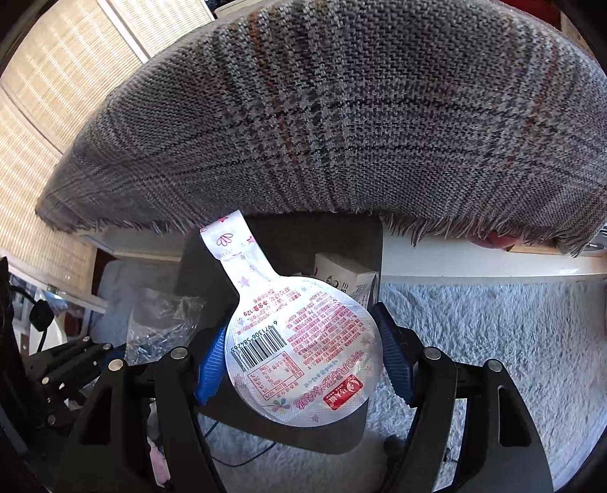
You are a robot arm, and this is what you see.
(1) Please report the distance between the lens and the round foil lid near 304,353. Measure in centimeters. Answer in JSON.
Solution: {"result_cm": 9.1}
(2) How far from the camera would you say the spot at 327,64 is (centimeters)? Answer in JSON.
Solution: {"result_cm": 6.6}
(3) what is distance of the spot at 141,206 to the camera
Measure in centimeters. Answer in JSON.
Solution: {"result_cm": 18.9}
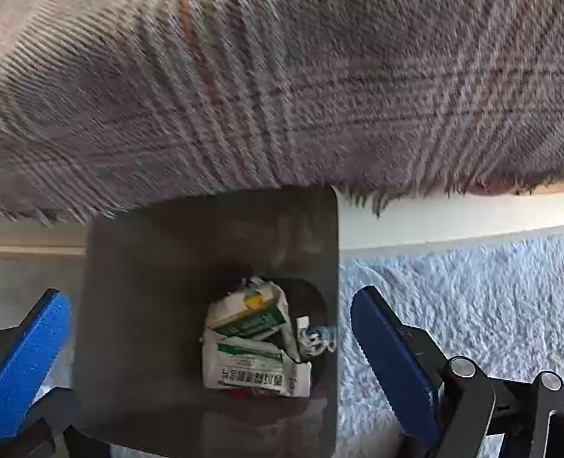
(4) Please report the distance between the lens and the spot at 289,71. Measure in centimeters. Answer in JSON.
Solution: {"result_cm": 12.6}
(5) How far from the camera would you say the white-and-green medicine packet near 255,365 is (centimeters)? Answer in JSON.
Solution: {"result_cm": 21.1}
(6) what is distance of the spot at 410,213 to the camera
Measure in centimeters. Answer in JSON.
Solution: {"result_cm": 38.1}
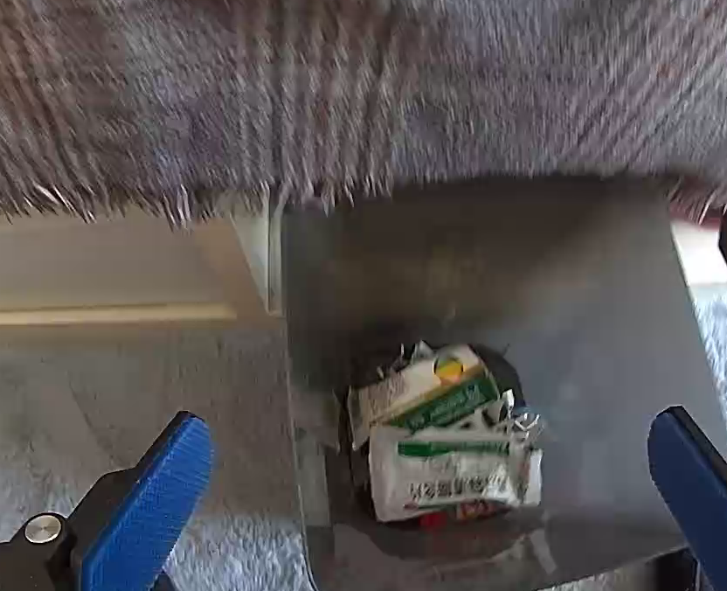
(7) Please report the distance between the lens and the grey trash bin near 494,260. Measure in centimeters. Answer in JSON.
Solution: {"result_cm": 23.3}
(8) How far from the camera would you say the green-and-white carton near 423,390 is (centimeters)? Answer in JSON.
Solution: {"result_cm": 21.1}
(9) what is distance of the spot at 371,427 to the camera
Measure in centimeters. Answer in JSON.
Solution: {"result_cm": 20.5}
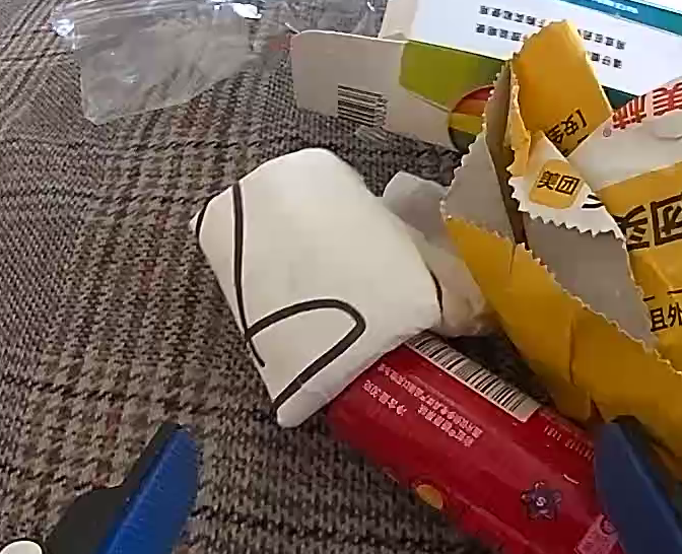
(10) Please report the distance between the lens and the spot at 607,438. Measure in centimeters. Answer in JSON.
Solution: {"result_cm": 9.9}
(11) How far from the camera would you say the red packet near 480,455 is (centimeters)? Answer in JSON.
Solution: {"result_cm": 12.1}
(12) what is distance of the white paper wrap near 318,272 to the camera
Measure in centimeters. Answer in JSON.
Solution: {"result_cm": 14.0}
